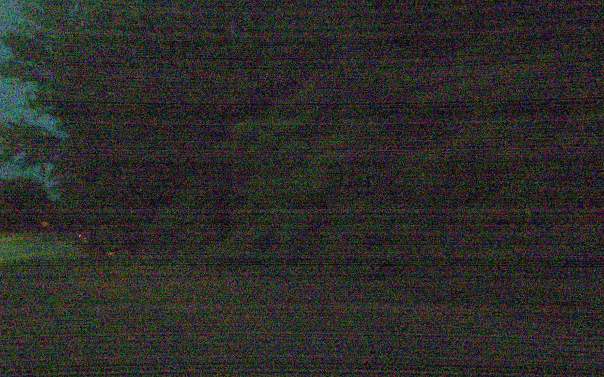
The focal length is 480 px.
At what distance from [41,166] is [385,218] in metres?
19.3

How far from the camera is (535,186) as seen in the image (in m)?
5.85

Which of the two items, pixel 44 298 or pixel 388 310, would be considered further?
pixel 44 298

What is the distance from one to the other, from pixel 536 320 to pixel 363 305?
90.2 inches

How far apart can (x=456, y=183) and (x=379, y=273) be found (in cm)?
179

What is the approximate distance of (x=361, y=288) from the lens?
25.5 feet

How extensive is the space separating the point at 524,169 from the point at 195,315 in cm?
557

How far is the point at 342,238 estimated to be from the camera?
7732 millimetres

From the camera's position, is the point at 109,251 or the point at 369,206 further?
the point at 109,251

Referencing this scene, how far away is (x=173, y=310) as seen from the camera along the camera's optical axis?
8625mm

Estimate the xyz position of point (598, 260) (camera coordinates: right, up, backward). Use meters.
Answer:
(3.56, -0.85, -5.96)

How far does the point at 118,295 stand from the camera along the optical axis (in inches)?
402

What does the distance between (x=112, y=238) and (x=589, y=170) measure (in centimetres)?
1196

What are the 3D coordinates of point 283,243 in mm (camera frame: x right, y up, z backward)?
(-355, -1003, -8936)

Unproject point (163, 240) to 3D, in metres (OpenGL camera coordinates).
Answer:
(-3.97, -1.43, -13.24)

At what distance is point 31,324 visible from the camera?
294 inches

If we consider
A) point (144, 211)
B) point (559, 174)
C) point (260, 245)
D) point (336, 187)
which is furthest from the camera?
point (144, 211)

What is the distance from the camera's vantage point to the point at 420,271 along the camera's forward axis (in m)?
7.07

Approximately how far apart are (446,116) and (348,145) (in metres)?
1.79

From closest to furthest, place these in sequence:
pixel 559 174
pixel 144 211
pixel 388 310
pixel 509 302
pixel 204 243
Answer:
pixel 559 174 → pixel 509 302 → pixel 388 310 → pixel 204 243 → pixel 144 211

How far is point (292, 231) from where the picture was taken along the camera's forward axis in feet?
28.0

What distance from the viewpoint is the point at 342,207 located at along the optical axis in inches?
305

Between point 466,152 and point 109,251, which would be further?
point 109,251
